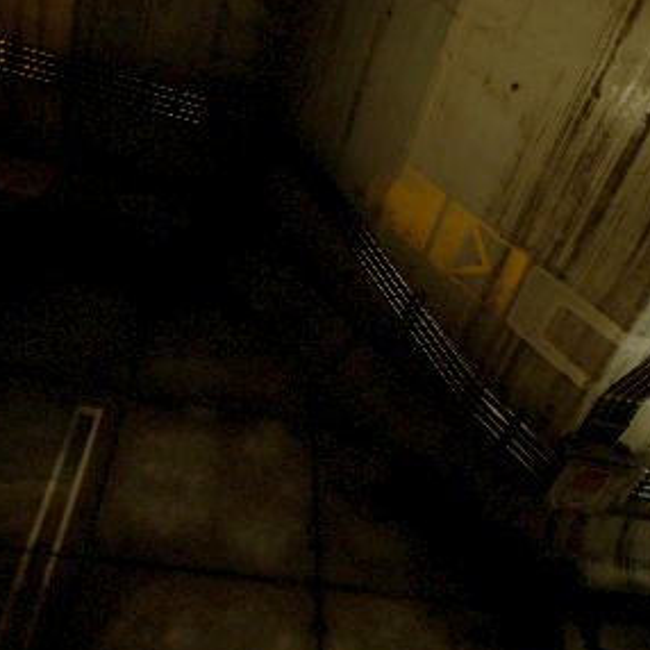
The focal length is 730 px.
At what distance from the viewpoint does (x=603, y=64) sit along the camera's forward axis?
4.39 m

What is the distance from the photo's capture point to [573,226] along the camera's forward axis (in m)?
4.77

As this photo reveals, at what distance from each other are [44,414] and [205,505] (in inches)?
54.1

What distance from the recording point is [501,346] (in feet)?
17.8

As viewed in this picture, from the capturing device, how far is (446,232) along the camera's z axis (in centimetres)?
565

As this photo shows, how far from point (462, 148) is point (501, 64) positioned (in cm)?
68

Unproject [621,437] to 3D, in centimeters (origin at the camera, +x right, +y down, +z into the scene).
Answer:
(217, 80, 519)

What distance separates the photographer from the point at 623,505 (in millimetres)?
5654

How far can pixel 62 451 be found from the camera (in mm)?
5277

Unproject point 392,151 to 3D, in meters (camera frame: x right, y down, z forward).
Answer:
(0.58, -1.46, 5.94)

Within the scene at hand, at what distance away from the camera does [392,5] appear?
5.65 metres

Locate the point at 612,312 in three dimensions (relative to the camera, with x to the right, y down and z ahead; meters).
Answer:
(1.91, -0.10, 4.67)

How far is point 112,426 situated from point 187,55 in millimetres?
3551

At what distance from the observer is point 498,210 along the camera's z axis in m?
5.22

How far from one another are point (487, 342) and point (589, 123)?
5.90 feet

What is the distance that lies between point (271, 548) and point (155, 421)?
54.0 inches

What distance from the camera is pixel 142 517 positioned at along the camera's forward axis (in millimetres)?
5031
